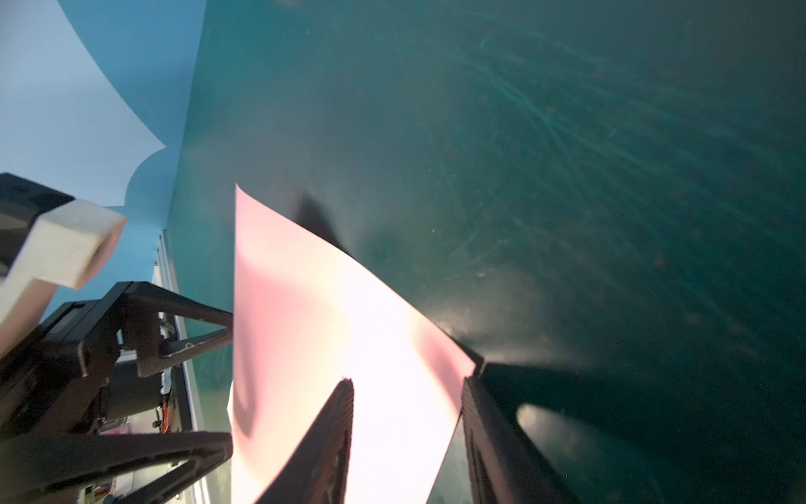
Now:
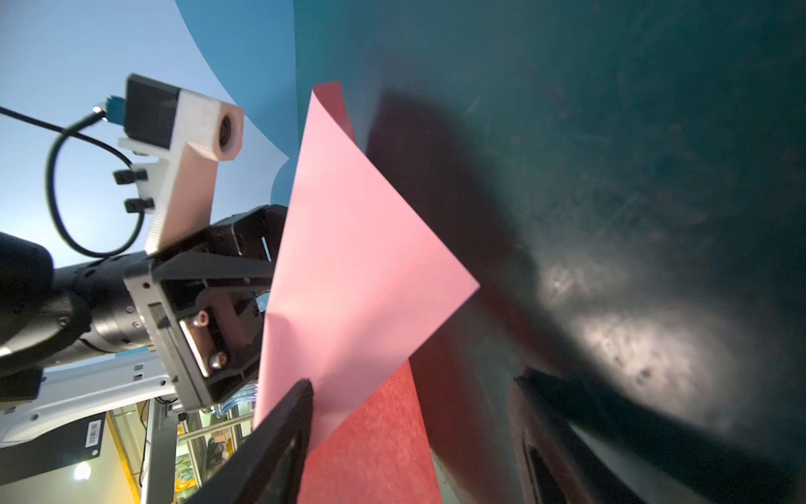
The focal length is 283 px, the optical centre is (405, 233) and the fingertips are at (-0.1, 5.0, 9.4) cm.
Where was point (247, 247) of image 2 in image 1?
[96, 356]
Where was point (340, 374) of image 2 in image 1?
out of view
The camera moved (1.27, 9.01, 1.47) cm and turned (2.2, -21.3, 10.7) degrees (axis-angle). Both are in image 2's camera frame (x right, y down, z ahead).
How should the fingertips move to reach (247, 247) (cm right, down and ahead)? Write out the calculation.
In image 1: (96, 356)
Lens distortion: small
With the camera's turn undone = (96, 356) rotated by (-2.2, 21.3, -10.7) degrees = (283, 372)
Parallax in y = 372 - 247 = 125 px
Pixels from centre = 372 - 233 = 139 px
Depth = (focal length * move down - pixels from centre * move ahead) / parallax = (283 * 9.01 - 139 * 1.47) / 125 = (2549.83 - 204.33) / 125 = 2345.5 / 125 = 18.8 cm
Right of the camera = (x - centre x) * depth / focal length = (247 - 405) * 18.8 / 283 = -10.5 cm
Down from the camera = (y - centre y) * depth / focal length = (247 - 233) * 18.8 / 283 = 0.9 cm
Offset = (right, down, depth) - fingertips = (-10.5, 0.9, 18.8) - (-0.1, 5.0, 9.4) = (-10.4, -4.1, 9.4) cm
Between the fingers? no
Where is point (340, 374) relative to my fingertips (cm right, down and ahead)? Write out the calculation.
In image 1: out of view, so can't triangulate
Depth by eye ~ 9.8 cm
Right of the camera ~ -2.3 cm
Down from the camera ~ 4.6 cm
Offset = (right, down, depth) - fingertips = (-2.3, 4.6, 9.8) - (-0.1, 5.0, 9.4) = (-2.2, -0.4, 0.4) cm
Between the fingers? maybe
